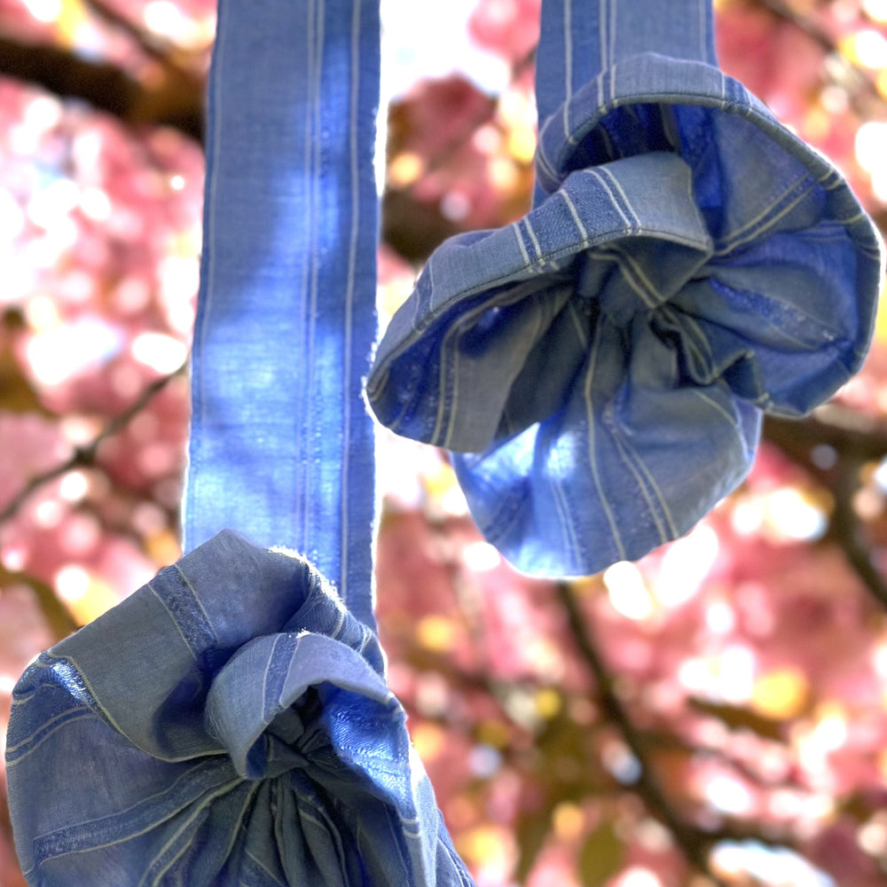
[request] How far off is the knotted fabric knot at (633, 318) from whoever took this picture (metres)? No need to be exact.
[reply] 0.37
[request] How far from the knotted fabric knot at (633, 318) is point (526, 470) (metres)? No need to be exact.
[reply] 0.04
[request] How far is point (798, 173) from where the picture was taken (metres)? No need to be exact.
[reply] 0.36
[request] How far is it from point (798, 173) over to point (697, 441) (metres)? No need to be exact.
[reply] 0.06
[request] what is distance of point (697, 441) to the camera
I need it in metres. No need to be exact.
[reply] 0.37
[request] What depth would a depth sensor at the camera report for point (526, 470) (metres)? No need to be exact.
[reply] 0.38
